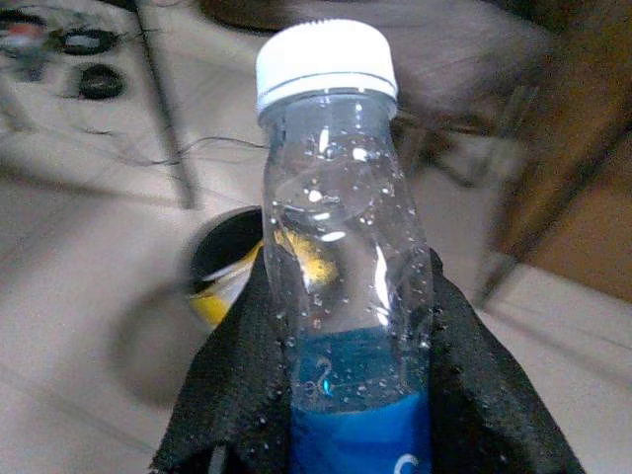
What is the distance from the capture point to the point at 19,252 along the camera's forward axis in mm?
893

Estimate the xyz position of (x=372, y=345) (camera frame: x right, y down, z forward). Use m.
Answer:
(0.009, 0.018, 0.064)

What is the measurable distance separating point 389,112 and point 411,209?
0.064 ft

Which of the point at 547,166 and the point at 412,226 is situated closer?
the point at 412,226

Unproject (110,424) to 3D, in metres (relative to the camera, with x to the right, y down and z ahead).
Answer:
(-0.376, 0.347, 0.717)

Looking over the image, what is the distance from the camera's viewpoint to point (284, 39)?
0.073 m

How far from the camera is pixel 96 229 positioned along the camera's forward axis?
0.943m

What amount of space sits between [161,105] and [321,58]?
804 mm

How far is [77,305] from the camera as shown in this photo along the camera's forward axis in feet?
2.741

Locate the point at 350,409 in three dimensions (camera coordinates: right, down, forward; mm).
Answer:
(5, 28, 62)

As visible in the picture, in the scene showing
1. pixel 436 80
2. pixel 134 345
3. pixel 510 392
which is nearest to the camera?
pixel 510 392

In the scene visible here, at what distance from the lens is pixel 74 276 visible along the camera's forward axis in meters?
0.870

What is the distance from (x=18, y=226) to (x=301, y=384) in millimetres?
1116

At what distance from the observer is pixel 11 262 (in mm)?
878

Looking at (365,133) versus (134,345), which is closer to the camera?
(365,133)

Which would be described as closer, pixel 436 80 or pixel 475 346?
pixel 475 346

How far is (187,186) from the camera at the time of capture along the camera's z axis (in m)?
0.942

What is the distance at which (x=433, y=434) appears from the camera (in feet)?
0.206

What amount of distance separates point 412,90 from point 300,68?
657mm

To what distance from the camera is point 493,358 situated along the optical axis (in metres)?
0.061

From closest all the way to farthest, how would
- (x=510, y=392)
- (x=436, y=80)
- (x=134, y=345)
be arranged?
(x=510, y=392), (x=436, y=80), (x=134, y=345)

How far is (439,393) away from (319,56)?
6.0 cm

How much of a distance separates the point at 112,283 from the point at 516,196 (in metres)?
0.975
